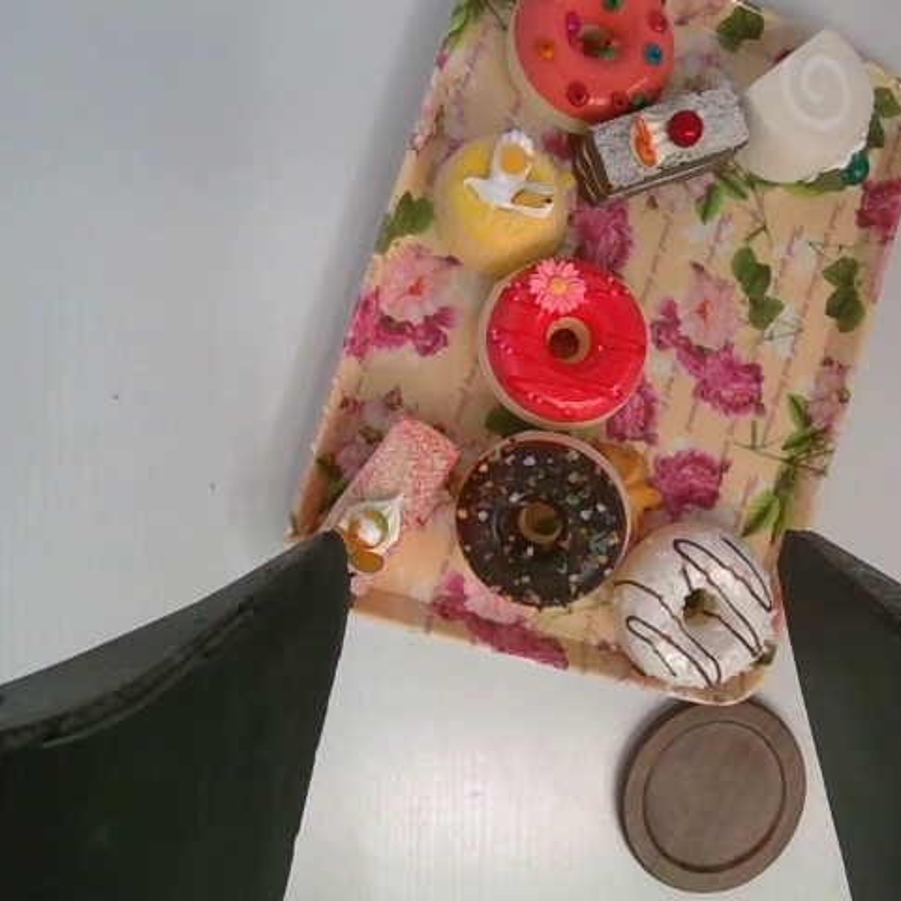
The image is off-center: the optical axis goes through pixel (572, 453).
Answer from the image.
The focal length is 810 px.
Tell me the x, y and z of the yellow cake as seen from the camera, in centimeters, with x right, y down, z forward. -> -2.5, -9.7, 30.3
